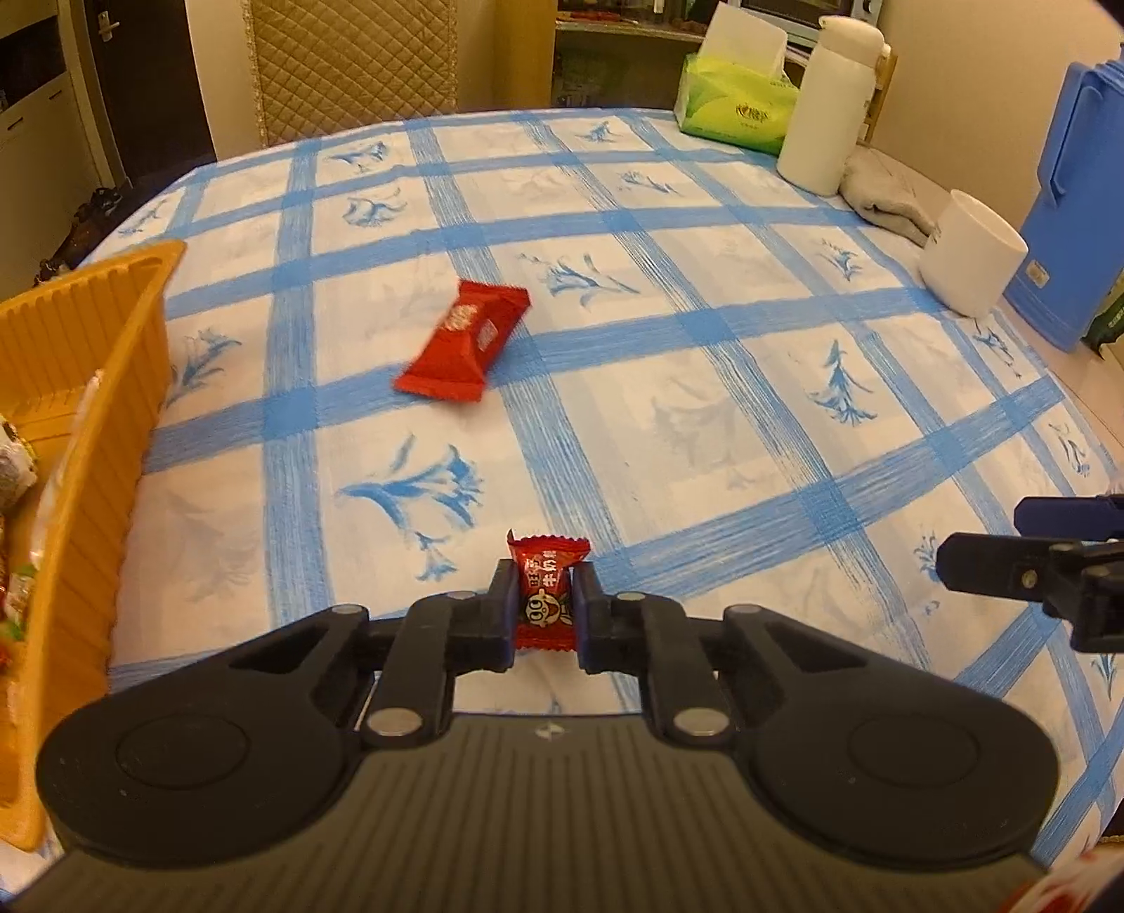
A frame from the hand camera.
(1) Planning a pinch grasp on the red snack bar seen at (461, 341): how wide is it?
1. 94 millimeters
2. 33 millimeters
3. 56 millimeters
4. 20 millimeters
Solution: 2.
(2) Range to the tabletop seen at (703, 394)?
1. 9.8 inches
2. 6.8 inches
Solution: 1.
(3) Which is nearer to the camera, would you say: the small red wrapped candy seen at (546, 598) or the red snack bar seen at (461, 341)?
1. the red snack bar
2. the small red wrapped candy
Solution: 2.
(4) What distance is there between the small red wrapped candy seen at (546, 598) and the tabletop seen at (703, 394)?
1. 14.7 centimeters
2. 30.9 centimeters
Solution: 1.
